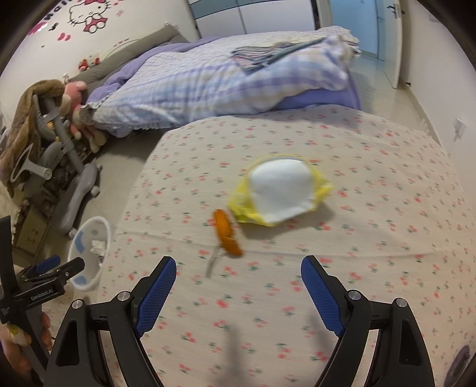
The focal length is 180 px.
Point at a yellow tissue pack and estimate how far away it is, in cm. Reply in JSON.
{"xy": [281, 187], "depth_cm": 19.7}
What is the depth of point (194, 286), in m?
0.21
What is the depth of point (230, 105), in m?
0.37
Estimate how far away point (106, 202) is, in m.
0.87
